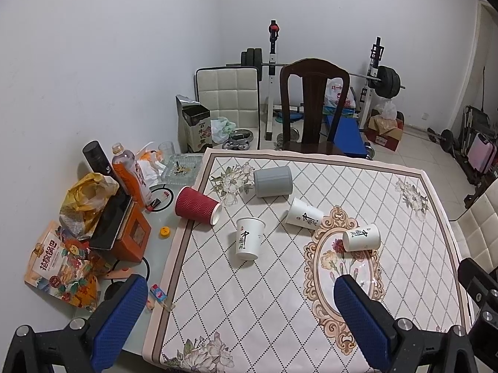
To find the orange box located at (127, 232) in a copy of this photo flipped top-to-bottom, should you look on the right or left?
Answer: left
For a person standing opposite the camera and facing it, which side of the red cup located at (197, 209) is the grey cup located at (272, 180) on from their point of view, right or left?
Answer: left
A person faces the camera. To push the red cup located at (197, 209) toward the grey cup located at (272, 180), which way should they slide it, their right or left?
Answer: left
